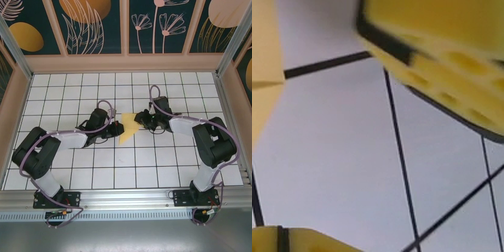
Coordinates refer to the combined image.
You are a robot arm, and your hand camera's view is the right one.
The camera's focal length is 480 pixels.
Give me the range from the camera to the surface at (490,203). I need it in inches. 13.4 in.
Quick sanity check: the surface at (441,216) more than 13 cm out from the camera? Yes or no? Yes.
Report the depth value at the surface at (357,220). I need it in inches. 8.7 in.
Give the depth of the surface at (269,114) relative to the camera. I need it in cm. 17.8 cm.
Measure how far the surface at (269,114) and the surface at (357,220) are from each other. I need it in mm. 70 mm.
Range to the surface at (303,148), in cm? 19.3 cm.
